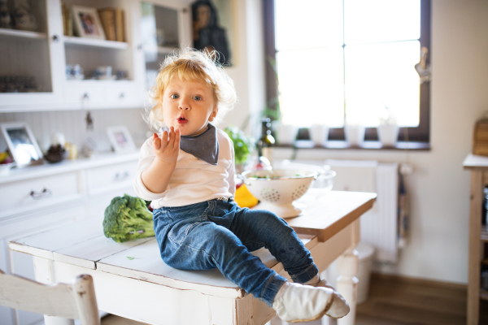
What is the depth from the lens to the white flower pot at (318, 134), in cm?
296.5
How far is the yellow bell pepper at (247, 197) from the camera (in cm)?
141.4
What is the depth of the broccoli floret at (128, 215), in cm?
111.5
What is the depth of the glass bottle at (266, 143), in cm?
175.3
